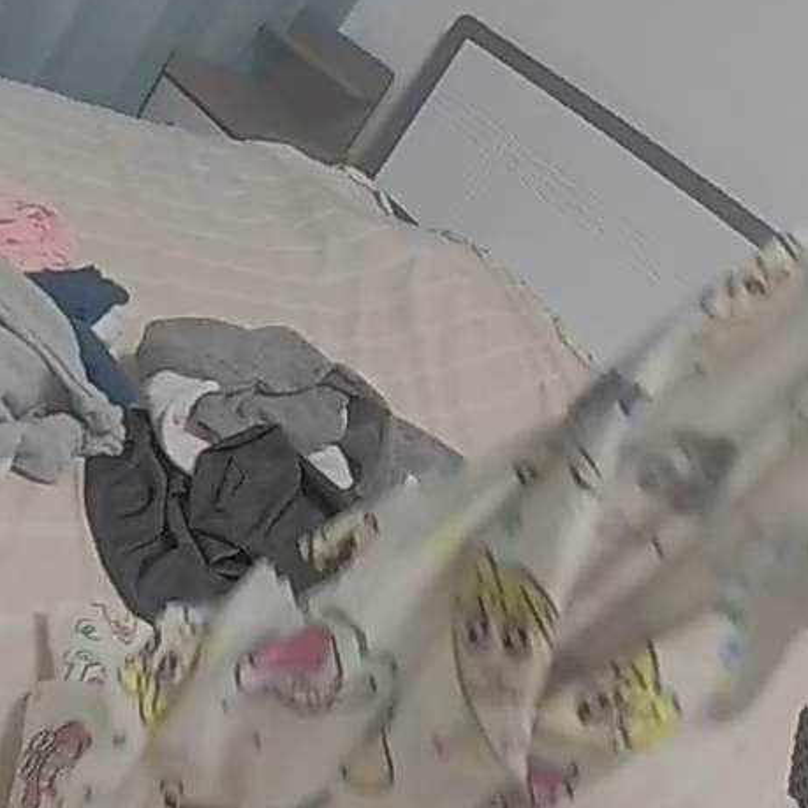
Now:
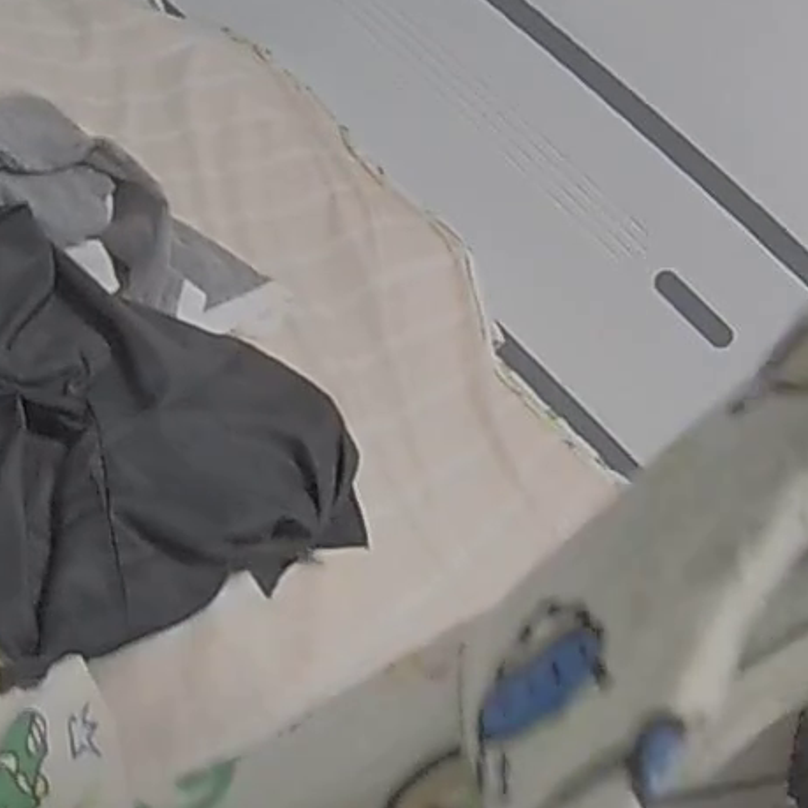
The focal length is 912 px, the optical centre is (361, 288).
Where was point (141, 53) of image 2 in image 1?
[371, 264]
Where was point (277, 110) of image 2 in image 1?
[493, 307]
